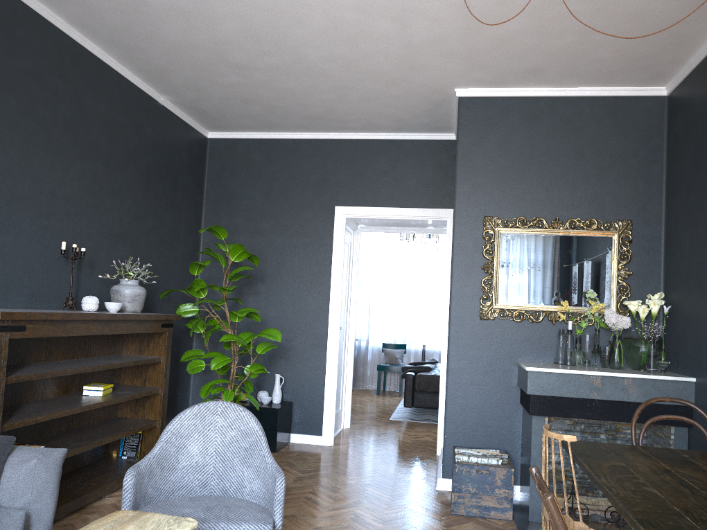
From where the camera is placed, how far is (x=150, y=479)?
258cm

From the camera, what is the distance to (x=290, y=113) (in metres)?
5.50

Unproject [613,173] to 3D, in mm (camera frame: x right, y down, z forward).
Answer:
(1893, -667, 4490)

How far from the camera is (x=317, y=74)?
4569 millimetres

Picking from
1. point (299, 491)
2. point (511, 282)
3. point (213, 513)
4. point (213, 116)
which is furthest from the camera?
point (213, 116)

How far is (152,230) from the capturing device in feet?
17.1

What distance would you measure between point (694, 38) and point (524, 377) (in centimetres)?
232

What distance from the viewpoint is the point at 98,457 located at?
14.5ft

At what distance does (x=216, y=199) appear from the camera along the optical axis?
618cm

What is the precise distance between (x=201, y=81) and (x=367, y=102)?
1.34m

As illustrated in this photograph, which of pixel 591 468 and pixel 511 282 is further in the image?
pixel 511 282

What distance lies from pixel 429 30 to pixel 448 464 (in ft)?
9.83

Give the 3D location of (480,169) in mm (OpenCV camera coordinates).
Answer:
(960, -721, 4648)

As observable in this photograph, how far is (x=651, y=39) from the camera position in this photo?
3.73m

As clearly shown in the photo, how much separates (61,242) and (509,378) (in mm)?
3230

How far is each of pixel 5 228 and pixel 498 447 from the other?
3.53 m

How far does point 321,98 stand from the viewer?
200 inches

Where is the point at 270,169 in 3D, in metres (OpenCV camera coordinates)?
(-0.82, -0.95, 6.12)

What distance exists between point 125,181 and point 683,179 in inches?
158

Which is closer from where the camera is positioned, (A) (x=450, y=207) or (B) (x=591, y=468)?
(B) (x=591, y=468)

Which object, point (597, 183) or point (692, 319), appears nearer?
point (692, 319)

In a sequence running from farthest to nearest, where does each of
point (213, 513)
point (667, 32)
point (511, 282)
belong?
point (511, 282) > point (667, 32) > point (213, 513)

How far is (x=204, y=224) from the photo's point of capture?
6.18 meters
